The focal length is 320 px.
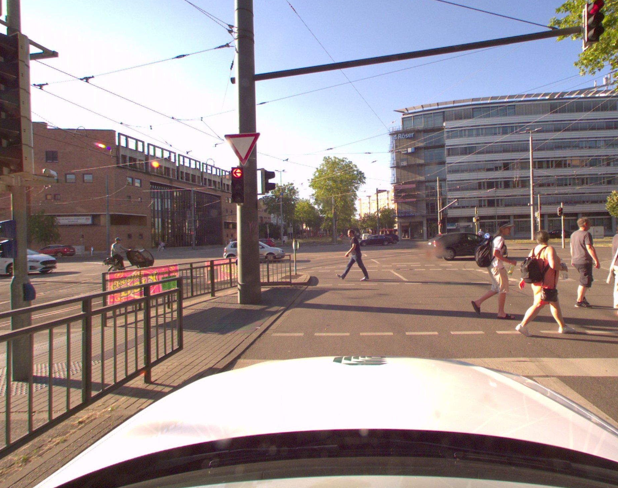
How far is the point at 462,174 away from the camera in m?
55.5

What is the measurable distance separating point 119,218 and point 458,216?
2454 inches

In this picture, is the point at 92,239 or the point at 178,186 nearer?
the point at 92,239

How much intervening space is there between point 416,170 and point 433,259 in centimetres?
4704

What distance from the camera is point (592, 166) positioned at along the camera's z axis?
4984 centimetres

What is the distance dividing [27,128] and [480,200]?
62.4 meters

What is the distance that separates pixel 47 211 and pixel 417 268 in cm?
6426

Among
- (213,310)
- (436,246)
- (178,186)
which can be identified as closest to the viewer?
(213,310)

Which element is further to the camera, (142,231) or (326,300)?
(142,231)

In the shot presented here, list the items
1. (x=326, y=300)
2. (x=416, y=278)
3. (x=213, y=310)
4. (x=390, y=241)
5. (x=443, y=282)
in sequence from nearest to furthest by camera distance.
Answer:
(x=213, y=310), (x=326, y=300), (x=443, y=282), (x=416, y=278), (x=390, y=241)

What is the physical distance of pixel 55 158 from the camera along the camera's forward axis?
191 feet

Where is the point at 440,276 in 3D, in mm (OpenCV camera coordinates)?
(4804, 1166, 11098)

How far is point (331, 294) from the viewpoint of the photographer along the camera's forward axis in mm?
8596

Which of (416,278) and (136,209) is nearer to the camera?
(416,278)

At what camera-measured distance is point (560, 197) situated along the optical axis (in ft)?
168

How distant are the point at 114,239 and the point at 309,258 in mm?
11376

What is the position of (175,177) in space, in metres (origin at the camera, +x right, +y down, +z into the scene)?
(-27.28, -14.02, 72.69)

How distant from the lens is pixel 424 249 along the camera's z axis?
1742 cm

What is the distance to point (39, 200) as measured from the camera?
58398 mm

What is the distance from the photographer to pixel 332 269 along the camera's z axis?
15.1 metres

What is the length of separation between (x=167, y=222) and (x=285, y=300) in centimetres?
6640

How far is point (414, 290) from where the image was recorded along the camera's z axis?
27.6 feet

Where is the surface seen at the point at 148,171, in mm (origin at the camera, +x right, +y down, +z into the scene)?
(-29511, -13591, 65750)
